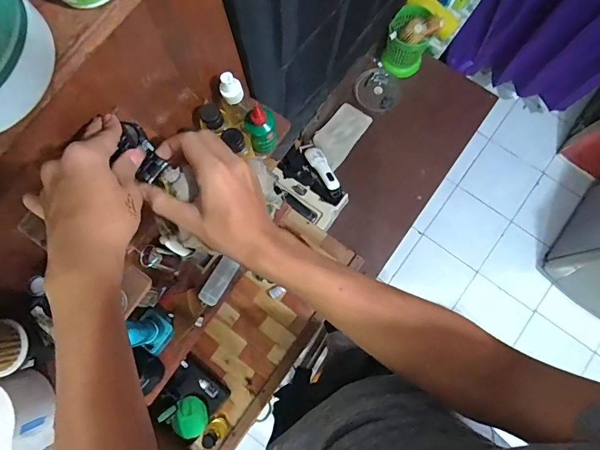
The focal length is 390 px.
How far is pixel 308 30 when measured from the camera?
0.602 meters

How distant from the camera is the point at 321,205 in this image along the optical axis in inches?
40.17

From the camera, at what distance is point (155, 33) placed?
36.7 cm

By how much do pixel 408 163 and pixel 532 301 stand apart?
3.570ft

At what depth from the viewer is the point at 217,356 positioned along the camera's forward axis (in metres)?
0.855

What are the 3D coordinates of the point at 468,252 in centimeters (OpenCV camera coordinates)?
(78.3, 12.5, 179.7)

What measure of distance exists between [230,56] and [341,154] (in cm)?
63.6

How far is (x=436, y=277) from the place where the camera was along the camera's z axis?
1819 millimetres

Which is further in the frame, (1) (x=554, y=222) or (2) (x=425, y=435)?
(1) (x=554, y=222)

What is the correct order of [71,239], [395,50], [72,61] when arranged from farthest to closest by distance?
[395,50], [71,239], [72,61]

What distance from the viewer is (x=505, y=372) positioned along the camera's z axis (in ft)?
0.982

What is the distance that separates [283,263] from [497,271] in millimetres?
1711

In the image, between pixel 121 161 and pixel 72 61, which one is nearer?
pixel 72 61

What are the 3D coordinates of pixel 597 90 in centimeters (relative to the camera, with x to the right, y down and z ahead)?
(134.2, -60.8, 175.2)

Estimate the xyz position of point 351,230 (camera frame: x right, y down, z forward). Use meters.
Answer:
(0.149, 0.015, 1.133)

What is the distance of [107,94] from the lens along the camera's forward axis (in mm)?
362

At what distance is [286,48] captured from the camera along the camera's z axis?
1.885ft

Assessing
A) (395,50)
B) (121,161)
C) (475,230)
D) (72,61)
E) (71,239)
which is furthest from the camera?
(475,230)

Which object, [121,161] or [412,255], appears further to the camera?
[412,255]

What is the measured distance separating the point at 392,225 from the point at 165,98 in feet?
2.586

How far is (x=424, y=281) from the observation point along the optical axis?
182.9cm

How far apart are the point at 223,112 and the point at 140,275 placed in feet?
0.775

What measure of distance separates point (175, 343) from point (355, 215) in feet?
1.994
